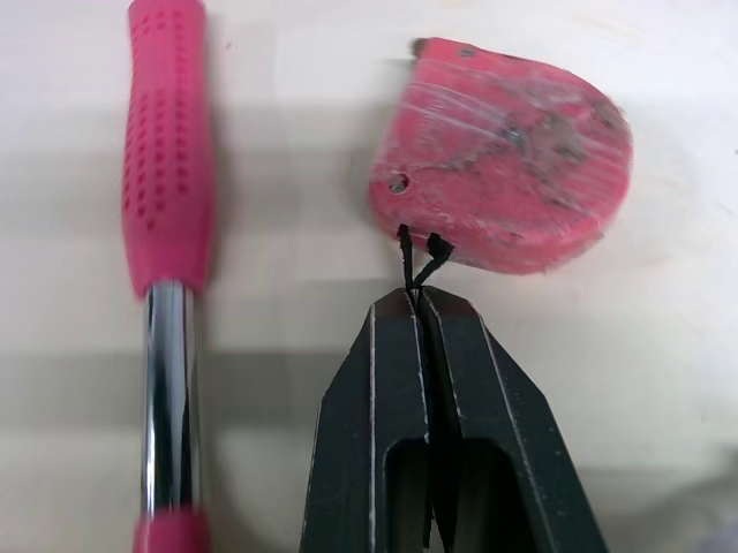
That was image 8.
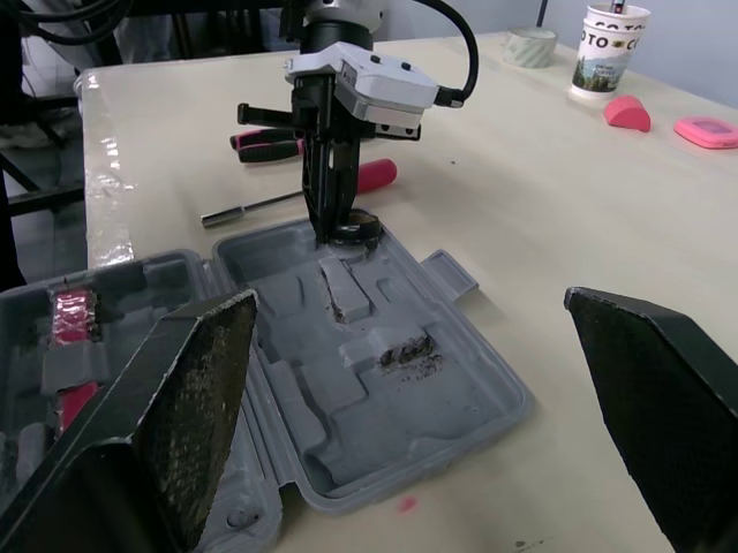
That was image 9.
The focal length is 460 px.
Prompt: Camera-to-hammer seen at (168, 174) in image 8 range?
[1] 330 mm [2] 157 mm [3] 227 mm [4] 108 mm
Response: [4]

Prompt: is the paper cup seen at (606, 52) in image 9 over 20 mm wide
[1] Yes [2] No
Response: [1]

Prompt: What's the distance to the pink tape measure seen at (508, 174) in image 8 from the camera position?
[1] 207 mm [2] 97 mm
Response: [2]

